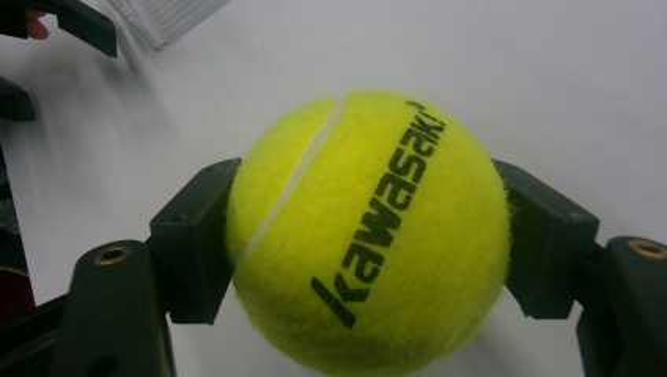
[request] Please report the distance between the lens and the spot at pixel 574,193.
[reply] Roughly 148 millimetres
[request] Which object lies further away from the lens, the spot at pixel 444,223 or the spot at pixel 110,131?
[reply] The spot at pixel 110,131
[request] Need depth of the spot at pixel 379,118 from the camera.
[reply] Roughly 73 millimetres
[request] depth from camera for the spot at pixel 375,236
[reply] Roughly 64 millimetres
